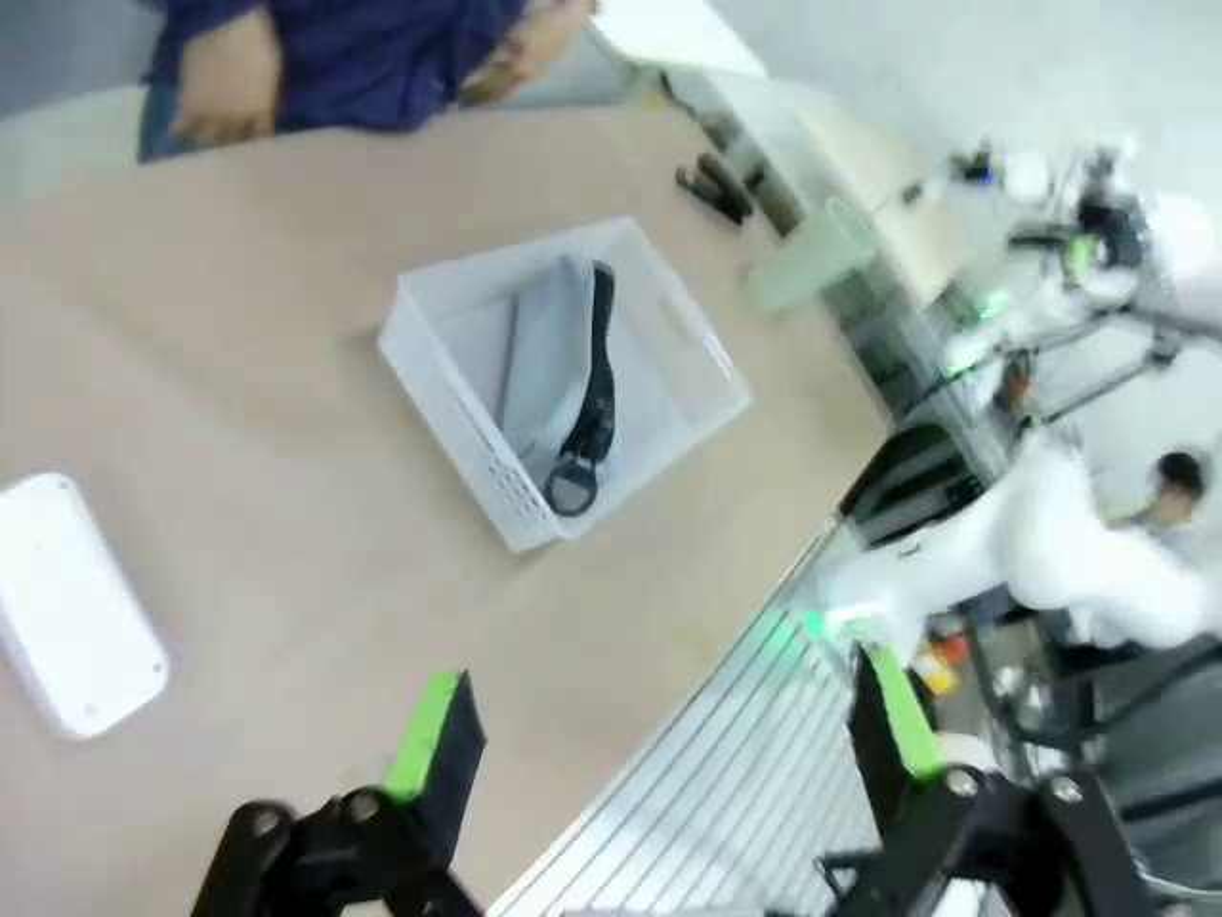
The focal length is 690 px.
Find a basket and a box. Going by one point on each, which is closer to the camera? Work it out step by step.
Basket: at (449, 409), depth: about 48.7 cm
Box: at (67, 608), depth: about 26.7 cm
Compare the depths: 26.7 < 48.7
Closer to the camera: box
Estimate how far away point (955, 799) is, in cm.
8.8
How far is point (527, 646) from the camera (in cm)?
50.1
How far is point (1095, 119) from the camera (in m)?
2.554
